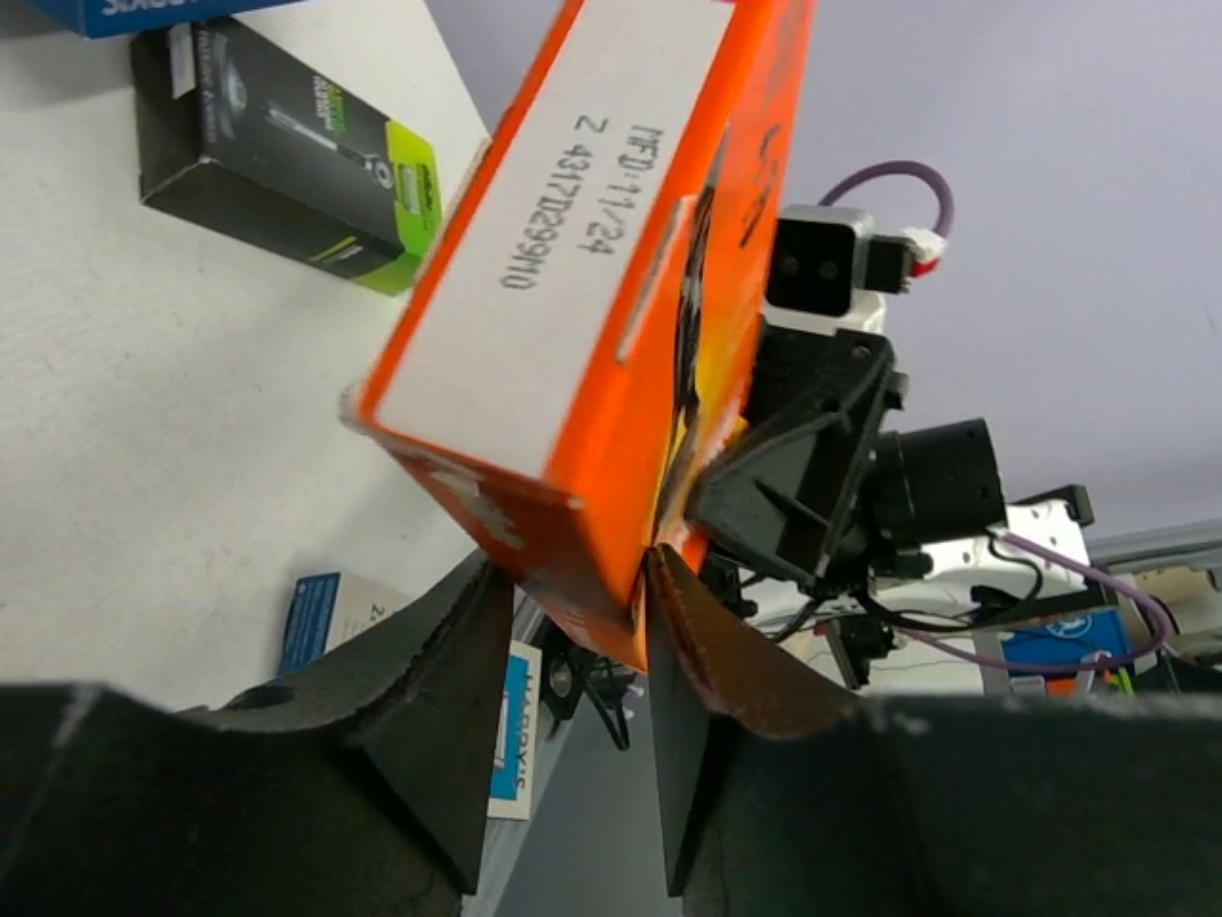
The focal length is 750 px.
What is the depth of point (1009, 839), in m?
0.030
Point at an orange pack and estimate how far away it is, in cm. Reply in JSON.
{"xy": [558, 381], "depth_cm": 8.2}
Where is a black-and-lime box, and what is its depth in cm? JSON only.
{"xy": [260, 151], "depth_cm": 38.7}
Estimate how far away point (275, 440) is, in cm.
42.2
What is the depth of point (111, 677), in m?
0.320
